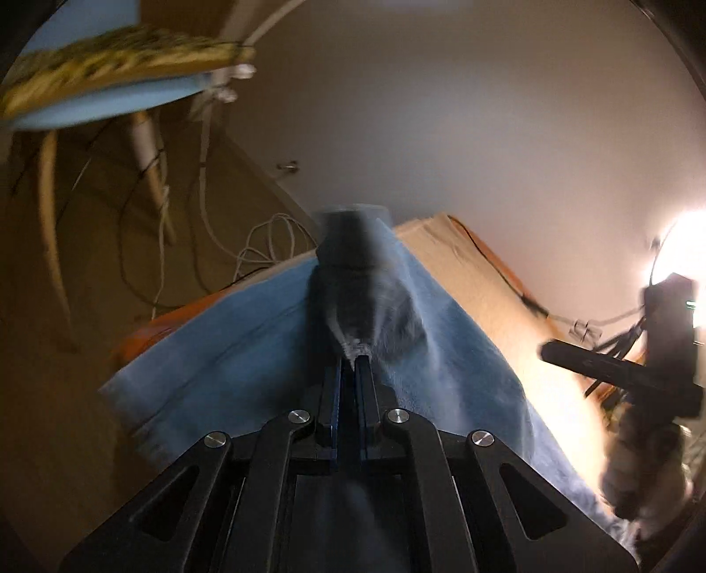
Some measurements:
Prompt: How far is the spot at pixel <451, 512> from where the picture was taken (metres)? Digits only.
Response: 0.036

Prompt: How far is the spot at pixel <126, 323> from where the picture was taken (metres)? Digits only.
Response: 0.395

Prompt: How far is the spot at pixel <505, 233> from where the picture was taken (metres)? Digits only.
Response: 0.523

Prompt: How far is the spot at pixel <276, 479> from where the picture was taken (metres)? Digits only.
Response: 0.047

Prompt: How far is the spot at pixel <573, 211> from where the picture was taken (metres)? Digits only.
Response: 0.410

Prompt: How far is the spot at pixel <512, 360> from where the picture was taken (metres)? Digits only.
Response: 0.275

